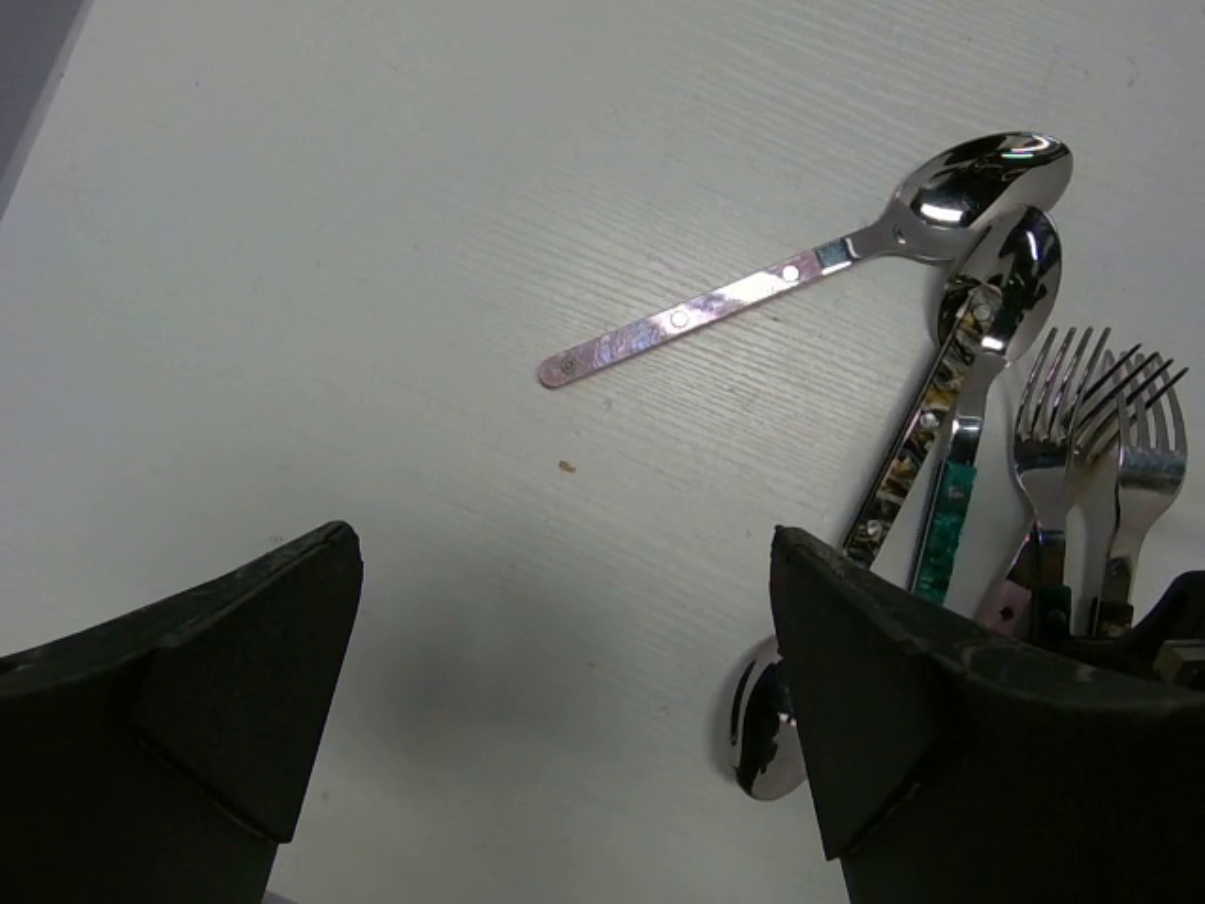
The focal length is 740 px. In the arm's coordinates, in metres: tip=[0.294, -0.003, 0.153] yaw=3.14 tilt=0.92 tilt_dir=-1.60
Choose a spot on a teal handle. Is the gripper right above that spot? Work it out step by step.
Teal handle: at (955, 484)
Spot straight below the gripper: (567, 512)
Offset right in the image ~ 0.149 m
Offset up in the image ~ 0.011 m
Image right, in the arm's axes = (cos(yaw), sin(yaw)) = (cos(3.14), sin(3.14)) = (-1.000, 0.002)
Image up, in the arm's axes = (-sin(yaw), cos(yaw)) = (-0.002, -1.000)
Move = offset right * image right + offset up * image up = 0.149 * (-1.000, 0.002) + 0.011 * (-0.002, -1.000) = (-0.149, -0.011) m
Target = tip + move = (0.294, -0.003) + (-0.149, -0.011) = (0.145, -0.014) m
Length of the move = sqrt((-0.149)**2 + (-0.011)**2) = 0.149 m
Lined up (within 0.02 m)? 0.149 >= 0.02, so no
